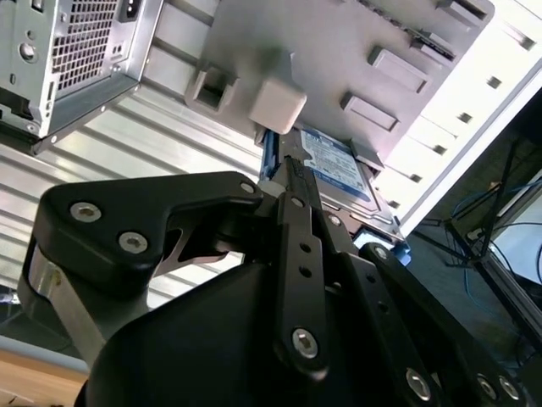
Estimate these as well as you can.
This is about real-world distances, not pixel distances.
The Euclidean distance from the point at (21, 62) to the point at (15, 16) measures 2 centimetres.
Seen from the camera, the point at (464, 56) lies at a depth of 31 centimetres.
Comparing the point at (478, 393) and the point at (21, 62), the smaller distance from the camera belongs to the point at (478, 393).
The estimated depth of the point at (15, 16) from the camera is 15 centimetres.
